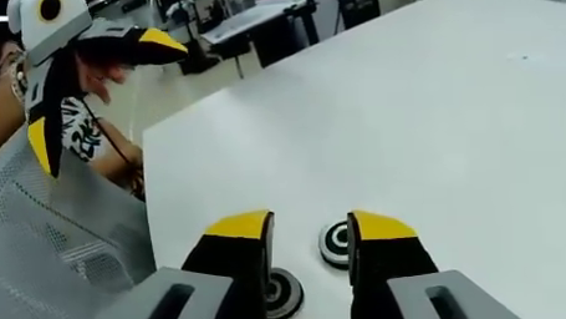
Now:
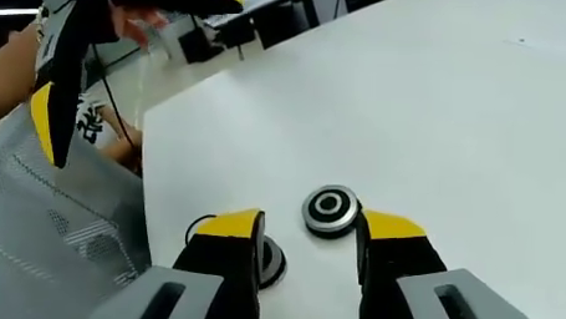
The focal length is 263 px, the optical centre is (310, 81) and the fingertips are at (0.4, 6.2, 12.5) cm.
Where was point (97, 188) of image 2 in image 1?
[95, 209]
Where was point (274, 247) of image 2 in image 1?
[292, 280]
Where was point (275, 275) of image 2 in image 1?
[294, 308]
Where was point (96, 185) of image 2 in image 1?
[94, 205]
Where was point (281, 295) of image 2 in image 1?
out of view
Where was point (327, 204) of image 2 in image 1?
[343, 237]
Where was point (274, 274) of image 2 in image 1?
[293, 307]
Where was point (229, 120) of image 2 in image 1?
[231, 143]
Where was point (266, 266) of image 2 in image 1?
[286, 300]
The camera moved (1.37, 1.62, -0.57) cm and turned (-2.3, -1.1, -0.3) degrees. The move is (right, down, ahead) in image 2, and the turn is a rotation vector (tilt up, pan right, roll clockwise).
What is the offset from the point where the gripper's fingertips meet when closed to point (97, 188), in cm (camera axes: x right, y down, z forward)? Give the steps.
Same point in image 1: (95, 209)
Lens distortion: too large to triangulate
Estimated depth ≈ 20.5 cm
Right of the camera ≈ -23.9 cm
Down from the camera ≈ 12.0 cm
Offset = (right, down, depth) - fingertips = (-23.9, 12.0, 20.5) - (0.4, 6.2, 12.5) = (-24.3, 5.8, 8.0) cm
Would the fingertips close on that exact spot? no
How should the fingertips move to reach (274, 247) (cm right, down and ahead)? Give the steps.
Same point in image 1: (292, 280)
Lens distortion: large, but it has little effect on this depth
With the camera's turn undone = (292, 280) rotated by (2.3, 1.1, 0.3) degrees = (297, 264)
Shift in x = 297 - 274 = 23 px
Pixels from centre = 297 - 310 = -13 px
Depth = (focal length × move right - pixels from centre × move ahead) / shift = (263 × 1.37 - (-13) × (-0.57)) / 23 = (360.31 - 7.41) / 23 = 352.9 / 23 = 15.3 cm
Right of the camera ≈ -2.5 cm
Down from the camera ≈ 11.3 cm
Offset = (right, down, depth) - fingertips = (-2.5, 11.3, 15.3) - (0.4, 6.2, 12.5) = (-2.9, 5.1, 2.8) cm
Would the fingertips close on that exact spot? no
